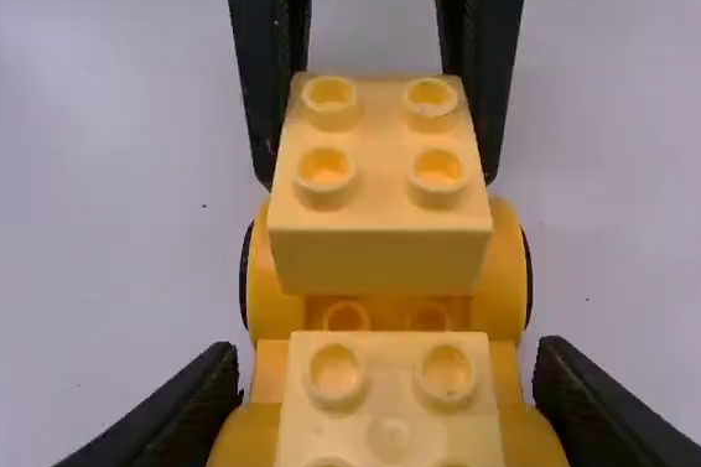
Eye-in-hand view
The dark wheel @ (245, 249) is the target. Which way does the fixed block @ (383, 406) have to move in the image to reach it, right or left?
Left
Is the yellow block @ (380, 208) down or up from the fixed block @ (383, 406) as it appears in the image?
Up
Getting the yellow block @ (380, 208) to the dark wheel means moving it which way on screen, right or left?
Left
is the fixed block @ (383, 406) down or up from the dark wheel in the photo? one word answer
Down
